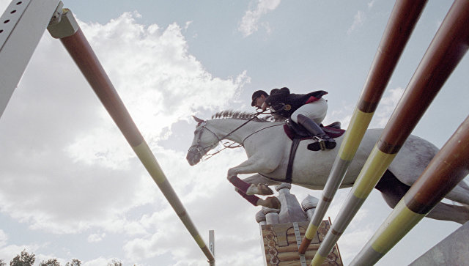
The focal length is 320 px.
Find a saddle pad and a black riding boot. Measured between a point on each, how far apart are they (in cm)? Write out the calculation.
Saddle pad: at (326, 130), depth ~ 315.0 cm
Black riding boot: at (316, 134), depth ~ 292.2 cm
Gap in the image plane ~ 15.7 cm
Depth gap = 315.0 - 292.2 = 22.8 cm
Total distance = sqrt(gap in the image plane**2 + depth gap**2) = sqrt(15.7**2 + 22.8**2) = 27.7 cm
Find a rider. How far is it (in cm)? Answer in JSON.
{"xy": [298, 111], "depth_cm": 329.4}
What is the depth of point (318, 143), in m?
2.86
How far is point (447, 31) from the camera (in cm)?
125.8
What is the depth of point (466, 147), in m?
1.24
